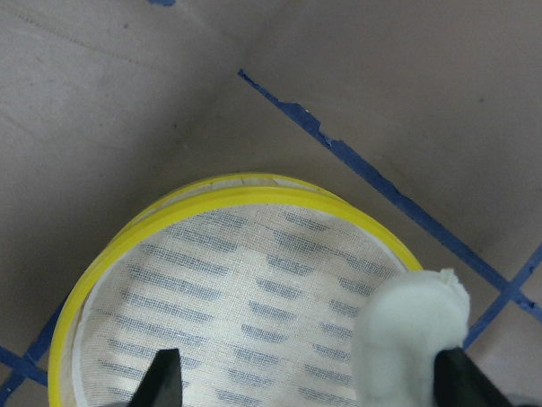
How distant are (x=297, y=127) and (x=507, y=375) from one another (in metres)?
0.252

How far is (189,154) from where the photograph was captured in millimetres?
257

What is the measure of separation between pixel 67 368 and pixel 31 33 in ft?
0.605

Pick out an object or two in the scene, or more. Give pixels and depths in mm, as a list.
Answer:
- white bun (410,342): 173 mm

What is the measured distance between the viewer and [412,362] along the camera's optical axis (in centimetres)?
17.0

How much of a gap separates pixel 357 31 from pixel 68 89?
0.573ft

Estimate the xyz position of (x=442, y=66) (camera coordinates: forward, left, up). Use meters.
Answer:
(0.266, -0.110, 0.088)

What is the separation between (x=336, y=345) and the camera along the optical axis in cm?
26.3

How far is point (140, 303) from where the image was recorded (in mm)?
238

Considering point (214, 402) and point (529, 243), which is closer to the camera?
point (214, 402)

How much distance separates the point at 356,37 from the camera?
0.256 m

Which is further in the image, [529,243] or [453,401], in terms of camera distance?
[529,243]

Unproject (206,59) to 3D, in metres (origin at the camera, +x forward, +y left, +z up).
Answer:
(0.248, 0.038, 0.085)

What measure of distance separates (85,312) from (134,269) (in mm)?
34

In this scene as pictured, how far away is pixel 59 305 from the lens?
0.864 ft

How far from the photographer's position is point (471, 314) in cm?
30.4

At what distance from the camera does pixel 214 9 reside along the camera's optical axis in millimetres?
243

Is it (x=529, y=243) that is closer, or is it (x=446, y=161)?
(x=446, y=161)
